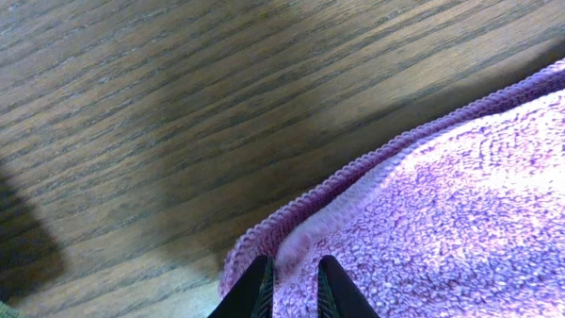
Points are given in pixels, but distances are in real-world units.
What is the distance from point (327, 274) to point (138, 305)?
0.082 metres

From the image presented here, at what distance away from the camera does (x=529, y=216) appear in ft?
0.349

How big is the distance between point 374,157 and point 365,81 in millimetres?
28

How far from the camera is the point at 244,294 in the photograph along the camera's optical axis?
6.7cm

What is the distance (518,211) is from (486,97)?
43 millimetres

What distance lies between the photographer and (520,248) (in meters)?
0.107

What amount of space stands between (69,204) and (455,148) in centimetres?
14.2

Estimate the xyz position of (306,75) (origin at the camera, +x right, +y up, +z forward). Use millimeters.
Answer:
(9, 31, 113)

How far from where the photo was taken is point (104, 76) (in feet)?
0.373

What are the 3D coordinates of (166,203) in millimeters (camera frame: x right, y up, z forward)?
(-44, -17, 116)

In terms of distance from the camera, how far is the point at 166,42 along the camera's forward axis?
11.3 cm

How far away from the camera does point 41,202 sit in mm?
116

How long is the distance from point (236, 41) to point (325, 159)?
0.178 ft

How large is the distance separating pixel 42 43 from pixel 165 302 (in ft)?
0.346

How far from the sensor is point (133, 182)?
11.6 cm

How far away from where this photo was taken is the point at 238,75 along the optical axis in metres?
0.113

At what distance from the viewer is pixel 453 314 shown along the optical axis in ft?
0.349

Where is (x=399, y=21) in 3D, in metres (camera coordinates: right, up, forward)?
(0.044, 0.051, 0.112)
